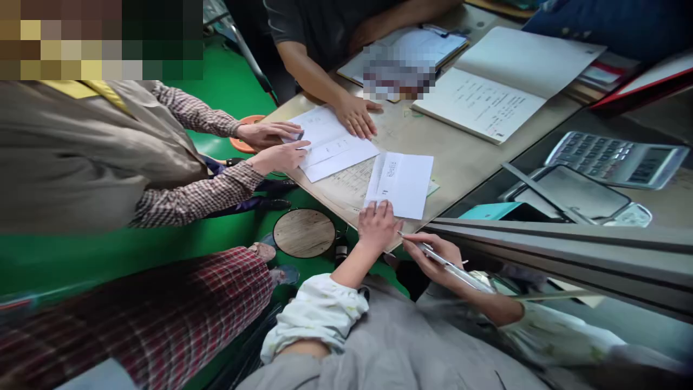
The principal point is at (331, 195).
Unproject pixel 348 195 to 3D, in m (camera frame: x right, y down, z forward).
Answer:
(0.043, 0.001, 0.444)

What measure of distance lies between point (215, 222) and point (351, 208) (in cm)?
125.4

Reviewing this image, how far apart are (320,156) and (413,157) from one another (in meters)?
0.240

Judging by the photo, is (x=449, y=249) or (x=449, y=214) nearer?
(x=449, y=249)

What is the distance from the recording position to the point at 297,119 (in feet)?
1.635

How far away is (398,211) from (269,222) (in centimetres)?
98.9

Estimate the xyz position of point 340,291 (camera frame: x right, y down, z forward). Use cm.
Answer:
(1.5, 22.2, 30.0)

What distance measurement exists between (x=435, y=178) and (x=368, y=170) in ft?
0.562

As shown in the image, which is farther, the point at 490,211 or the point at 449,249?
the point at 490,211

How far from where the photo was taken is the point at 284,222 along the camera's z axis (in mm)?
757

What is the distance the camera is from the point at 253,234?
1.239 metres

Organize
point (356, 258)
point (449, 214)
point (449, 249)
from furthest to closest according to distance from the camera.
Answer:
point (449, 214) > point (356, 258) > point (449, 249)

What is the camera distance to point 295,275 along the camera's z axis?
3.599 ft

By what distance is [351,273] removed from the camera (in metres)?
0.321

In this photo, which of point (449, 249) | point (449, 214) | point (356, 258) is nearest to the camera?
point (449, 249)

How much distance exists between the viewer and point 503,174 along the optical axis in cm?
41.4

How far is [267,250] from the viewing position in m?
1.084

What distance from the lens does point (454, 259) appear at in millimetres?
247

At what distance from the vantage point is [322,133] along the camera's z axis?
48.0 cm

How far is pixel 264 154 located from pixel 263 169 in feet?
0.151

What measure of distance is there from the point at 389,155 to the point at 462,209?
247 millimetres

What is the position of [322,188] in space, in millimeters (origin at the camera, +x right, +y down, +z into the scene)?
(-25, -24, 458)
